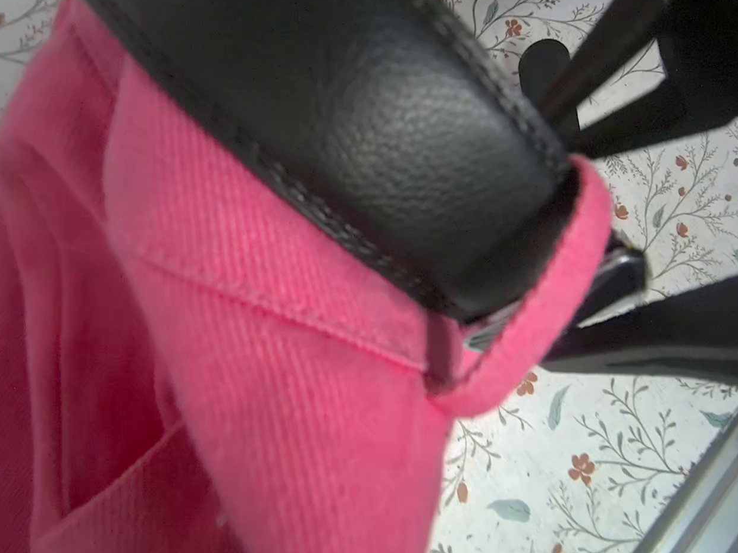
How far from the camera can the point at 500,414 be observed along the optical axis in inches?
10.73

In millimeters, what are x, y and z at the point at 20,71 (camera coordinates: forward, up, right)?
(227, 119, -216)

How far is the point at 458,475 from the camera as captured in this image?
0.853 feet

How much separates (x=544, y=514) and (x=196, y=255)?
0.293m

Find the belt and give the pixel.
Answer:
[360,104]

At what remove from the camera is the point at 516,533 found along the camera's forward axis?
0.265 metres

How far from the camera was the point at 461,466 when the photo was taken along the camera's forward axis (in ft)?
0.858

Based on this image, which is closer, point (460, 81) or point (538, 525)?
point (460, 81)

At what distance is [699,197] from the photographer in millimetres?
338

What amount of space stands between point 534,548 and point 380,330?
10.75 inches

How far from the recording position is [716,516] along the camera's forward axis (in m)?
0.301

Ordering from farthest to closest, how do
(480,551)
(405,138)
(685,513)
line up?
(685,513) → (480,551) → (405,138)

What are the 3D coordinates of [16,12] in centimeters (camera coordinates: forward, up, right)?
(23.0, 15.8, -22.4)

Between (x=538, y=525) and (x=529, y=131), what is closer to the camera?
(x=529, y=131)

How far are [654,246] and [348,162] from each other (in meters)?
0.348

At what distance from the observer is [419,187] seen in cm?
5.5

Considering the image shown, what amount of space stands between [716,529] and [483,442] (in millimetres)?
177

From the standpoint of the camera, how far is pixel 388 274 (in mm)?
61
